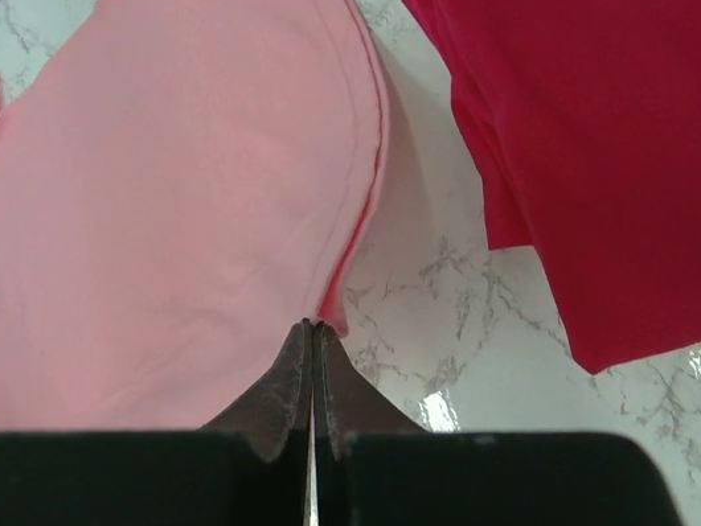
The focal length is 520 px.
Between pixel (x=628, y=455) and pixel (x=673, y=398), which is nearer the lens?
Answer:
pixel (x=628, y=455)
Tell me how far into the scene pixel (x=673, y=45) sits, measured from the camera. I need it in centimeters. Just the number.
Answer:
18.9
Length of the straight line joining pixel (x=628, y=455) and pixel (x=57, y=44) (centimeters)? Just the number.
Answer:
59.3
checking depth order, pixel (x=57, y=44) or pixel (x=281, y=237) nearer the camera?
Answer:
pixel (x=281, y=237)
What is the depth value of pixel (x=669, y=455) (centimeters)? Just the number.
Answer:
22.0
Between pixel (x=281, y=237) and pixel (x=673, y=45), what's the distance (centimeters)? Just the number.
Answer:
21.9
